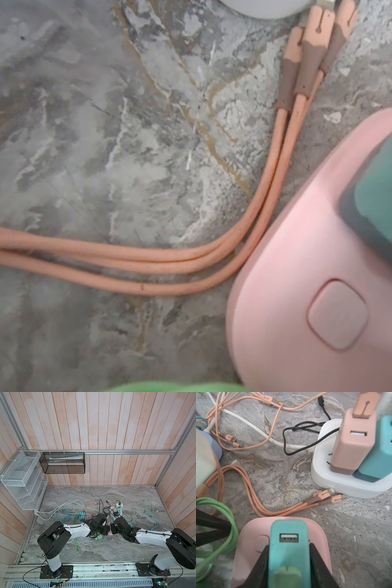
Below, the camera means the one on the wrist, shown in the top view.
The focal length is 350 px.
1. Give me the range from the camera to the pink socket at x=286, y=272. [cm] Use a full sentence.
The camera is separated from the pink socket at x=286, y=272 by 8.8 centimeters.
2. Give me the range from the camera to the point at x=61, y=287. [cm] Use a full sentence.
The camera is separated from the point at x=61, y=287 by 12.0 centimeters.
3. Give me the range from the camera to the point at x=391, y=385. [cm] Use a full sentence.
The camera is separated from the point at x=391, y=385 by 8.1 centimeters.
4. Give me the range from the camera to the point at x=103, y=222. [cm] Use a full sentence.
The camera is separated from the point at x=103, y=222 by 12.3 centimeters.
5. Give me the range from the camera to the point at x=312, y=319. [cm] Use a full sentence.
The camera is separated from the point at x=312, y=319 by 8.5 centimeters.
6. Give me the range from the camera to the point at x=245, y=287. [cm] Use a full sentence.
The camera is separated from the point at x=245, y=287 by 8.9 centimeters.
